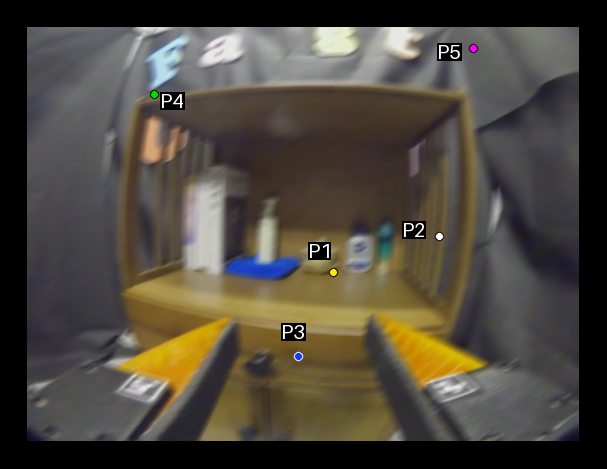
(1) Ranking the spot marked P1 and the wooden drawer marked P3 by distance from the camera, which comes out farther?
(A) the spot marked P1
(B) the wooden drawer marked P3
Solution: A
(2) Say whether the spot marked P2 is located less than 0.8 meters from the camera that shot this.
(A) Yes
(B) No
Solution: A
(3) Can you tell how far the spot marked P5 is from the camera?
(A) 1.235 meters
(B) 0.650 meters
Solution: B
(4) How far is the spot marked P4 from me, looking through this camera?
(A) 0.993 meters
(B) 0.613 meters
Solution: A
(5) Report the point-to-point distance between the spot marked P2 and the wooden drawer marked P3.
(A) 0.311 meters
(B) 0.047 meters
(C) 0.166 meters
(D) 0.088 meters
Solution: A
